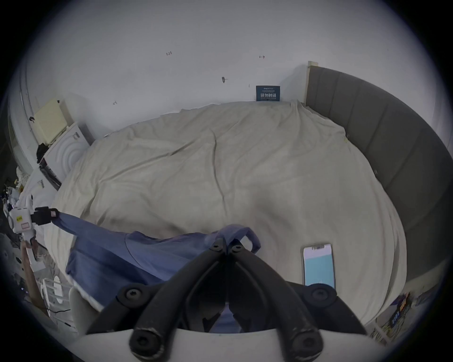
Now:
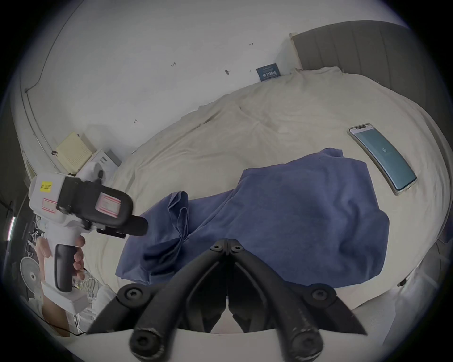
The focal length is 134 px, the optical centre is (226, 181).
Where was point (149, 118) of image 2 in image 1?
[129, 105]
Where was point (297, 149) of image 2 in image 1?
hidden
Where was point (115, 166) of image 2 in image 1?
[86, 144]
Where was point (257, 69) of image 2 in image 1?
[257, 86]
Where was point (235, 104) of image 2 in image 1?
[212, 138]
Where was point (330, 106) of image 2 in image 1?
[306, 201]
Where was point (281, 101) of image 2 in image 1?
[260, 164]
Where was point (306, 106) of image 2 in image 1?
[281, 190]
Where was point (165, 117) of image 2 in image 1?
[145, 108]
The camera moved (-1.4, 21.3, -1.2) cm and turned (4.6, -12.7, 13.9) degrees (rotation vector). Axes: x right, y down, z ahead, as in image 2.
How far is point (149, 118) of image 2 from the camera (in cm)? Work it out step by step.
Match in image 1: (129, 105)
Lens distortion: too large to triangulate
Estimated depth ≈ 106.2 cm
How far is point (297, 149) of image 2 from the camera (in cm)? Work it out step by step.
Match in image 1: hidden, so can't triangulate
Estimated depth ≈ 22.4 cm
